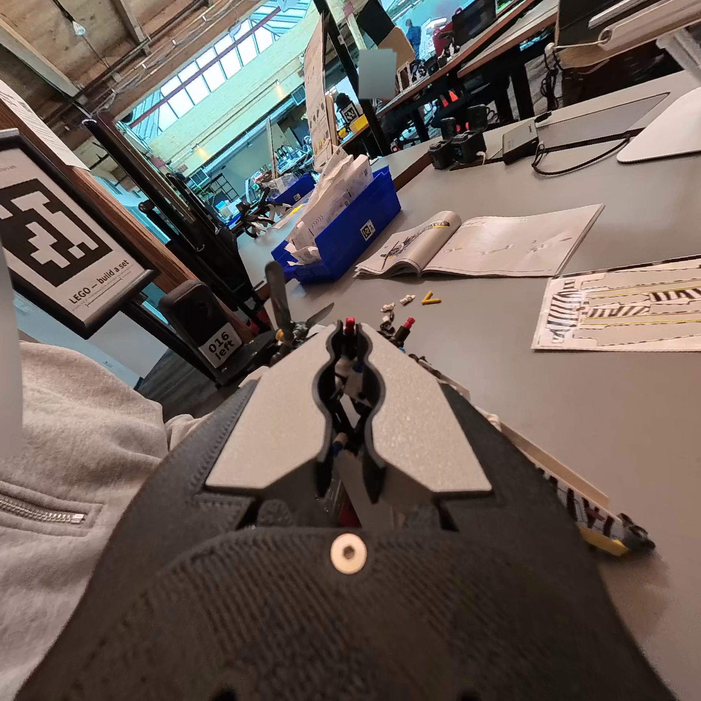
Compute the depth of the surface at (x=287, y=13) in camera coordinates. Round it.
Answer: ~497 centimeters
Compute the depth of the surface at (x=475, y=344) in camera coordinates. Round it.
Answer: ~31 centimeters
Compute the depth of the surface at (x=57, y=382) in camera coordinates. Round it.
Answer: ~29 centimeters
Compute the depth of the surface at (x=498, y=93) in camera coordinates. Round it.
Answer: ~217 centimeters
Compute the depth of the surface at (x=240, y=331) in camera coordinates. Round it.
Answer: ~193 centimeters
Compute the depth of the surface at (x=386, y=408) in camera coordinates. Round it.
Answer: ~8 centimeters
